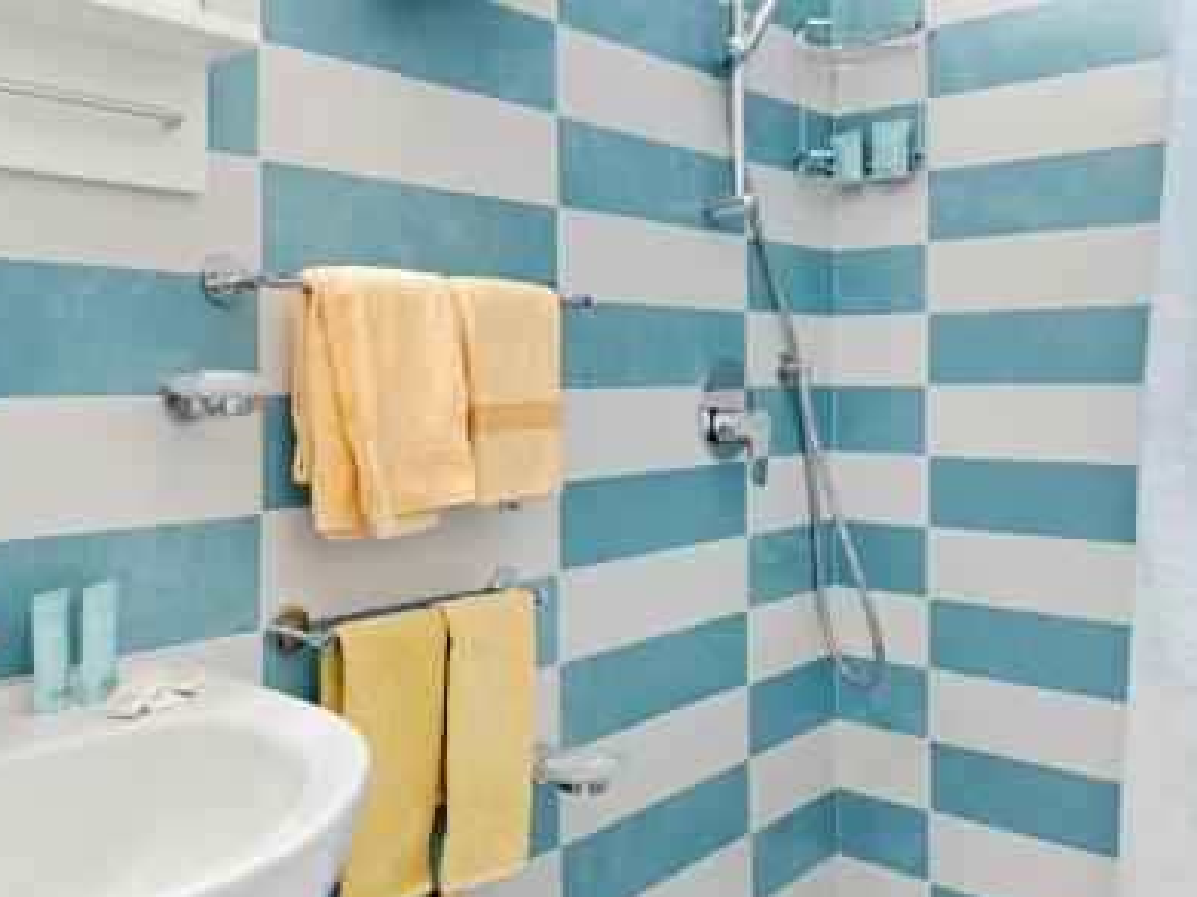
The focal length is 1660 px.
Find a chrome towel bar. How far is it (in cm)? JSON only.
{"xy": [255, 280], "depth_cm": 177.5}
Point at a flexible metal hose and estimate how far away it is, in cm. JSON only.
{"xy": [818, 482], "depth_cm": 272.4}
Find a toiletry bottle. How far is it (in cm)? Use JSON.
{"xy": [99, 641], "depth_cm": 164.6}
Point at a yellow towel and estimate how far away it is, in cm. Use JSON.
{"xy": [399, 751], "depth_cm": 188.6}
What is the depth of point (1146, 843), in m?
2.33
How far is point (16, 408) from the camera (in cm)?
162.6
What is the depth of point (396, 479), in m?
1.79
